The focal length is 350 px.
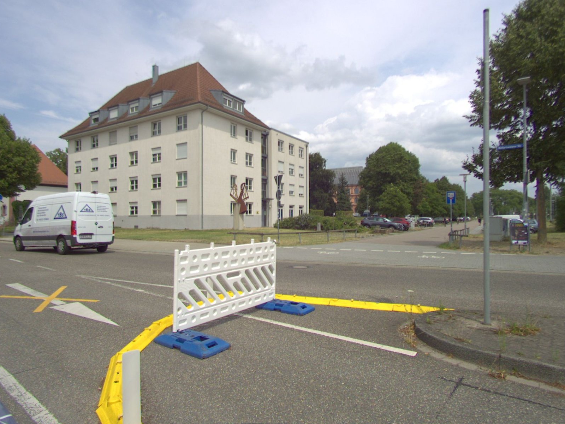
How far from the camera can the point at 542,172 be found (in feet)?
58.0

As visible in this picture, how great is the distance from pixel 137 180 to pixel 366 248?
28.3 m

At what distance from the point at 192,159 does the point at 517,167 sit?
82.1ft

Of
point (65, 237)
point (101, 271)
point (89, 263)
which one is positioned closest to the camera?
point (101, 271)

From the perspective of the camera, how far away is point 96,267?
1038cm

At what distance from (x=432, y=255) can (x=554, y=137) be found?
31.4 feet

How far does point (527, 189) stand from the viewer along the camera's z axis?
49.9ft

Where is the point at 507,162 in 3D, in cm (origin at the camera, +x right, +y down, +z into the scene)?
(1097, -235, 1817)

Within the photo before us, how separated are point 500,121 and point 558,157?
2945 mm

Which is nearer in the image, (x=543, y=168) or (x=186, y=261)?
(x=186, y=261)

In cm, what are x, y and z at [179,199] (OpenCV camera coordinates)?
(-1002, -116, 3370)

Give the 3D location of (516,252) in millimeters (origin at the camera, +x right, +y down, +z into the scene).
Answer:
(9347, 1561, 14925)

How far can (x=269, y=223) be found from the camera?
43.7m

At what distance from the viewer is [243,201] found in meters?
32.7

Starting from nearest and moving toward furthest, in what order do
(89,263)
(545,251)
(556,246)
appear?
(89,263)
(545,251)
(556,246)

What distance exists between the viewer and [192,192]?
32882 millimetres

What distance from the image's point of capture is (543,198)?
17763mm

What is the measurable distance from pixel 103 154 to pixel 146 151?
304 inches

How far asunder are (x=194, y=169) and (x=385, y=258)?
78.4ft

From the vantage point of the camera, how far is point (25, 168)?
28.9 meters

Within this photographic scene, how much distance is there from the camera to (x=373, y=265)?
1105cm

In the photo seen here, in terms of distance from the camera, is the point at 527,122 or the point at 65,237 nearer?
the point at 65,237

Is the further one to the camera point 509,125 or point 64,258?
point 509,125
